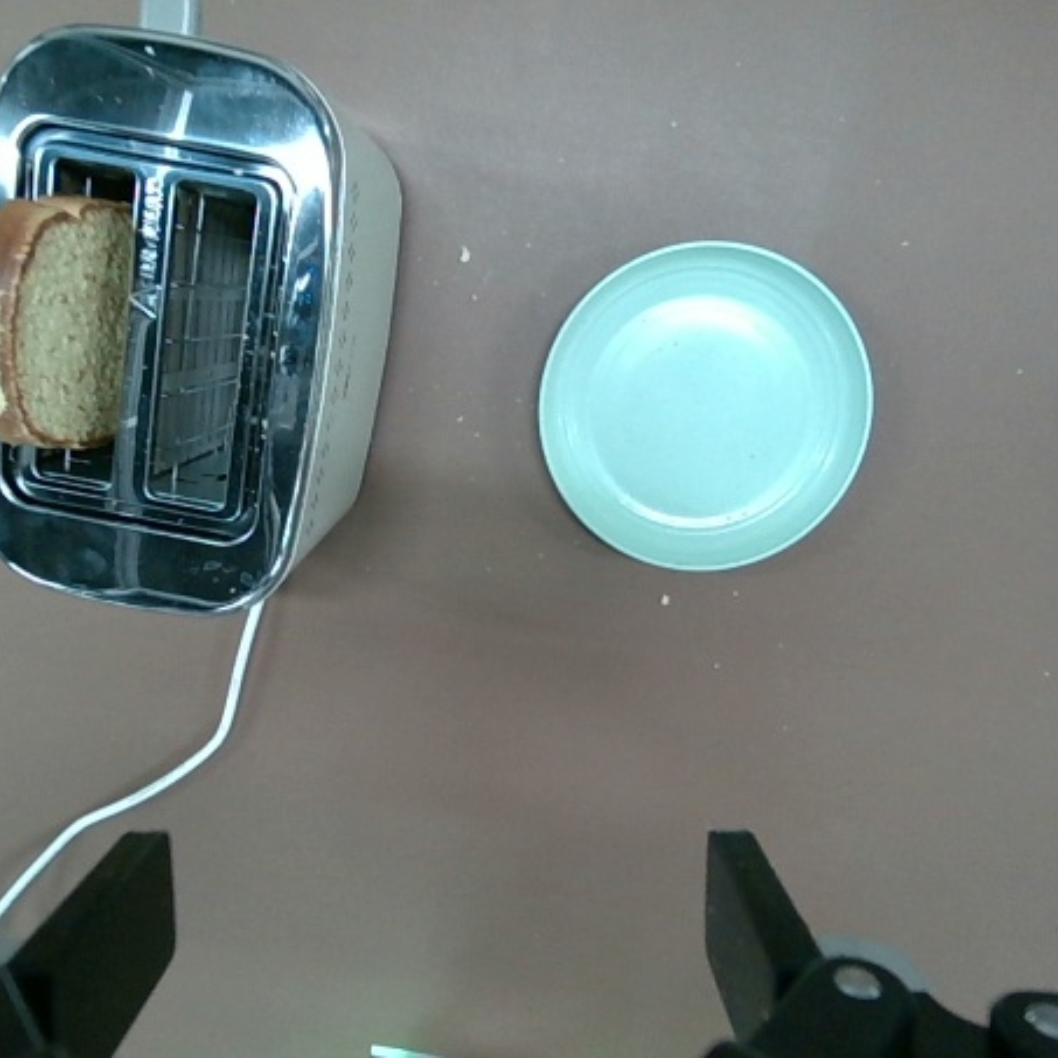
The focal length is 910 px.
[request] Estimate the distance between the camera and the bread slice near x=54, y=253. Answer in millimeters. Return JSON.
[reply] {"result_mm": 357}
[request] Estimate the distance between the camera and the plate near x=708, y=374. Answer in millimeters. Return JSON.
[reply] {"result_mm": 555}
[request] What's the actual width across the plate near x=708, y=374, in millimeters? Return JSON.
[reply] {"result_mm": 199}
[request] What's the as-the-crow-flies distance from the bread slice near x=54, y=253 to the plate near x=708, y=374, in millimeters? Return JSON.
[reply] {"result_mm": 364}
